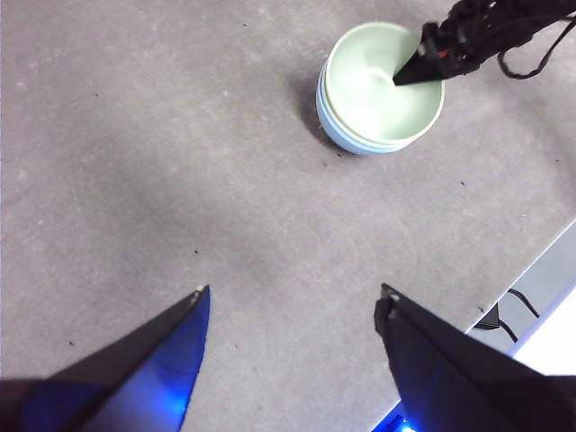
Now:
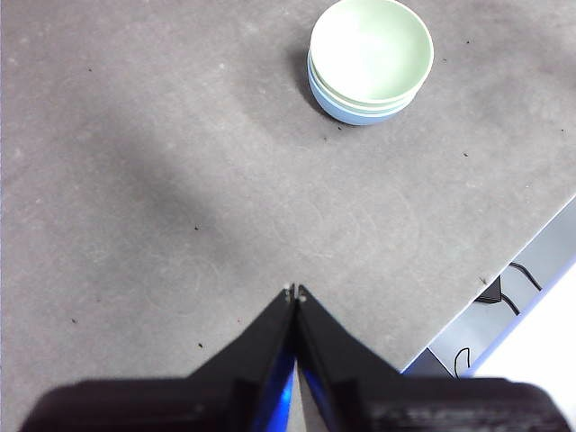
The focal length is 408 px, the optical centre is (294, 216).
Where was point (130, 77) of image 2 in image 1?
[136, 103]
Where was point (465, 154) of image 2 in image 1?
[462, 182]
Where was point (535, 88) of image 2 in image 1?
[530, 119]
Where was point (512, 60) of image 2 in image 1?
[507, 92]
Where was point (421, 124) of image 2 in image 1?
[419, 153]
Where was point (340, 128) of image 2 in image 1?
[340, 155]
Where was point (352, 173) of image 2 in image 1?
[351, 199]
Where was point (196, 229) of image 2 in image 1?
[196, 252]
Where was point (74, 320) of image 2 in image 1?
[71, 343]
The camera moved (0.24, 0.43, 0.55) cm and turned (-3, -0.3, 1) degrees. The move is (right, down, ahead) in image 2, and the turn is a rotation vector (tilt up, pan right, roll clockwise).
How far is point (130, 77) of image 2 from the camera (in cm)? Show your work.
Same point in image 1: (136, 103)
Lens distortion: small
Without the rotation = (136, 103) rotated by (3, 0.3, -1) degrees = (134, 83)
Disparity in y = 83 − 77 = 6 px, too small to triangulate
Estimated depth ≈ 51.0 cm
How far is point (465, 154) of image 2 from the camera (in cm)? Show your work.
Same point in image 1: (462, 182)
Lens distortion: small
Without the rotation = (462, 182) rotated by (3, 0.3, -1) degrees = (465, 157)
Disparity in y = 157 − 154 = 3 px, too small to triangulate
Estimated depth ≈ 53.6 cm
